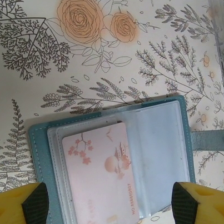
Input: What lateral offset separates the wallet seen at (38, 157) from the gripper's fingertips in cm?
Output: Left: 4.8 cm.
Input: How far is the fingertip position from the pink card seen at (101, 174) in cm?
Output: 7.0 cm.
Input: How far do I need to slide sideways to line up with the snap strap seen at (215, 140) in cm?
Output: Right: 10.6 cm.
Input: Determine if the end effector, advanced 4 cm along its pointing direction, would still be short of the snap strap seen at (215, 140). (Y/N)
Output: Y.
